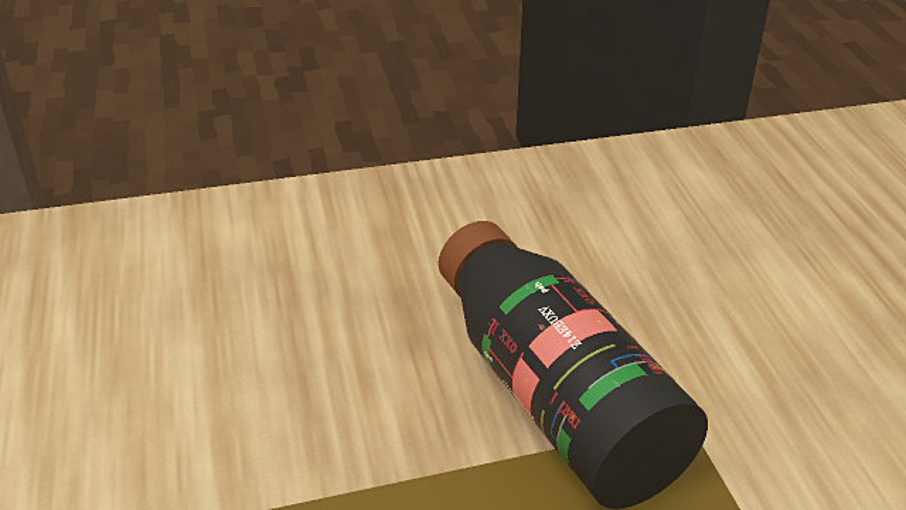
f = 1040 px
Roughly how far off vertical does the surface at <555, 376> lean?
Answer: Approx. 43°.
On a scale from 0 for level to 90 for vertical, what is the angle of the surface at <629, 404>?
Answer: Approx. 17°.
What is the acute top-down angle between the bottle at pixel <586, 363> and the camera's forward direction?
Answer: Approx. 29°.
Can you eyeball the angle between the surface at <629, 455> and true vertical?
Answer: Approx. 0°.
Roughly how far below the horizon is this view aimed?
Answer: Approx. 39°.
